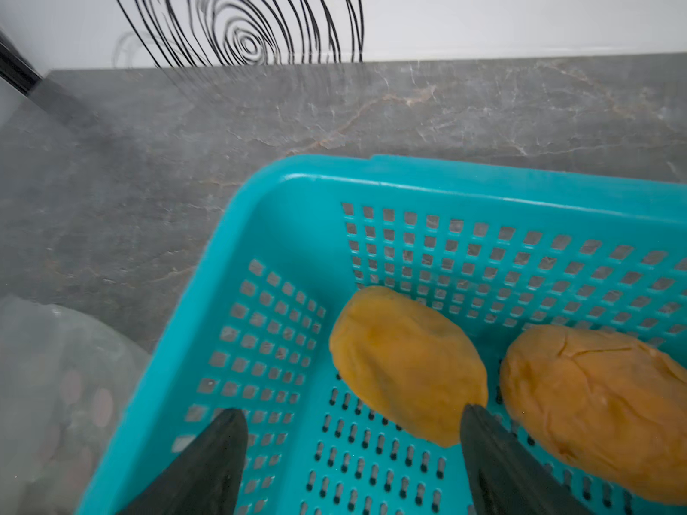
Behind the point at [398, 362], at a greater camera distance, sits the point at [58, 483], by 7.0 centimetres.
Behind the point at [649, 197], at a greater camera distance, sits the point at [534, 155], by 13.6 centimetres.
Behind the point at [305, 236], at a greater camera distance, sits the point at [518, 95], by 9.7 centimetres.
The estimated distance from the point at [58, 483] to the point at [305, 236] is 24.0 centimetres.
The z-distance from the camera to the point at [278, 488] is 17.4 centimetres.
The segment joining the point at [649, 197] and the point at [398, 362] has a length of 11.3 centimetres.
